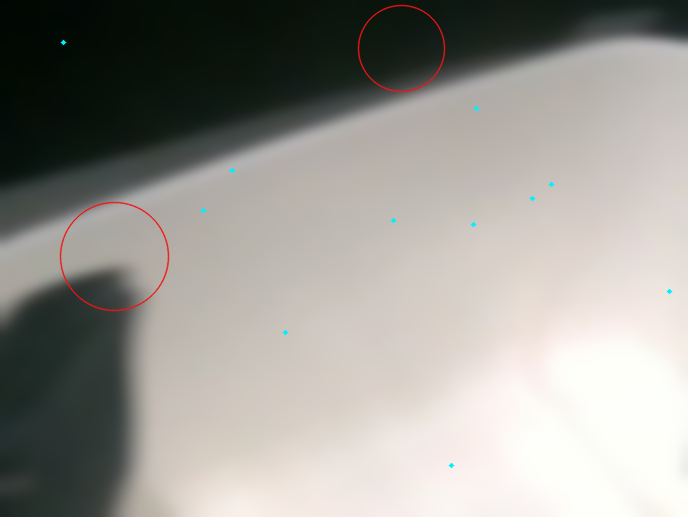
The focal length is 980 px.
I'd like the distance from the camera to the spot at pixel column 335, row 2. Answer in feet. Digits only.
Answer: 4
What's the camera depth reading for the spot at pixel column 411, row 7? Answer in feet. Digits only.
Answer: 5
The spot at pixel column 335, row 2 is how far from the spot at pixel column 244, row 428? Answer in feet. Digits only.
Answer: 4
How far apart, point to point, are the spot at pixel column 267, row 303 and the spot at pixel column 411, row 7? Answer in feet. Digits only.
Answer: 4
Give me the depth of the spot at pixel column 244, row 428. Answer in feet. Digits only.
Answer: 1
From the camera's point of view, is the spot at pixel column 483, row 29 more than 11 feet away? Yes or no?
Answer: no
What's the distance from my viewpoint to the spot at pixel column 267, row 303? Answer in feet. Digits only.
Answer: 1
